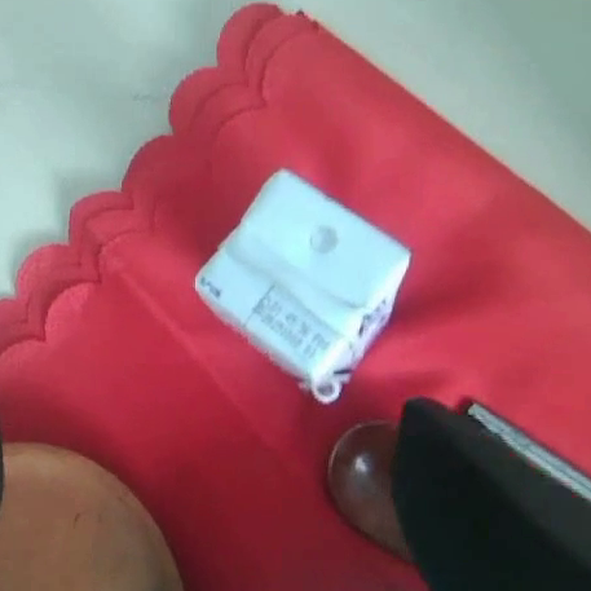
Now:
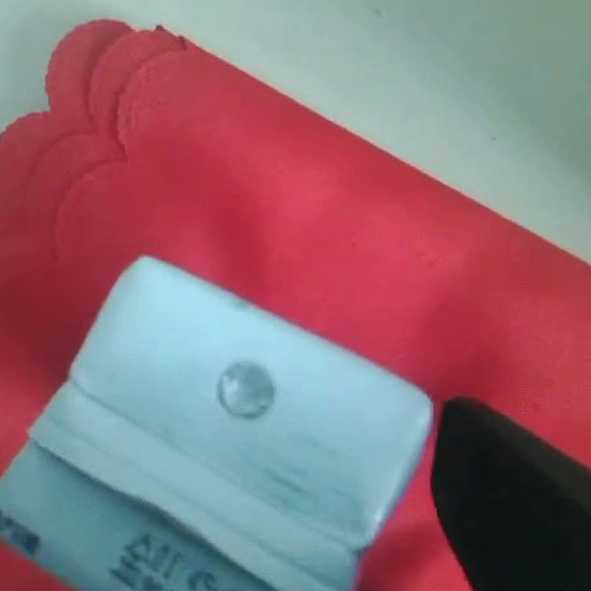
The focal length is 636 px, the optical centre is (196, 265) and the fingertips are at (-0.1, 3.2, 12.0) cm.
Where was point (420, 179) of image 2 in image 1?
[467, 141]
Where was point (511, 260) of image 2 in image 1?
[520, 206]
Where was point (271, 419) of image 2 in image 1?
[333, 254]
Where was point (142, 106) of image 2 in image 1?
[282, 71]
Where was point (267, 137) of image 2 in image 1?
[365, 102]
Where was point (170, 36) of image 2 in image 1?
[307, 21]
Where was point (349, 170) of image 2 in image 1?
[418, 130]
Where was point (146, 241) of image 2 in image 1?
[274, 165]
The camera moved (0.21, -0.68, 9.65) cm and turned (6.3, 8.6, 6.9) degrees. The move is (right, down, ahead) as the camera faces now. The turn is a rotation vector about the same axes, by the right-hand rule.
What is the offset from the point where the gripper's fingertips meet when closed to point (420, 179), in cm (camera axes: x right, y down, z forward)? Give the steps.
Match in image 1: (467, 141)
Lens distortion: small
With the camera's turn undone = (467, 141) rotated by (-6.3, -8.6, -6.9) degrees = (345, 193)
Disparity in x = 345 − 420 = -75 px
Pixels from centre = 345 − 196 = 149 px
Depth = (focal length × move right − pixels from centre × move ahead) ÷ disparity = (636 × 0.21 − 149 × 9.65) ÷ (-75) = (133.56 − 1437.85) ÷ (-75) = -1304.29 ÷ (-75) = 17.4 cm
Right of the camera = (x − centre x) × depth ÷ focal length = (420 − 196) × 17.4 ÷ 636 = 6.1 cm
Down from the camera = (y − centre y) × depth ÷ focal length = (179 − 265) × 17.4 ÷ 636 = -2.4 cm
Offset = (right, down, depth) − fingertips = (6.1, -2.4, 17.4) − (-0.1, 3.2, 12.0) = (6.2, -5.6, 5.4) cm
Would closing now pinch that exact spot? no
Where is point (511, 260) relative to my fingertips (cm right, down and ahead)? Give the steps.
Match in image 1: (520, 206)
Lens distortion: small
With the camera's turn undone = (520, 206) rotated by (-6.3, -8.6, -6.9) degrees = (401, 247)
Disparity in x = 401 − 511 = -110 px
Pixels from centre = 401 − 196 = 205 px
Depth = (focal length × move right − pixels from centre × move ahead) ÷ disparity = (636 × 0.21 − 205 × 9.65) ÷ (-110) = (133.56 − 1978.25) ÷ (-110) = -1844.69 ÷ (-110) = 16.8 cm
Right of the camera = (x − centre x) × depth ÷ focal length = (511 − 196) × 16.8 ÷ 636 = 8.3 cm
Down from the camera = (y − centre y) × depth ÷ focal length = (260 − 265) × 16.8 ÷ 636 = -0.1 cm
Offset = (right, down, depth) − fingertips = (8.3, -0.1, 16.8) − (-0.1, 3.2, 12.0) = (8.4, -3.3, 4.8) cm
Would closing now pinch that exact spot? no
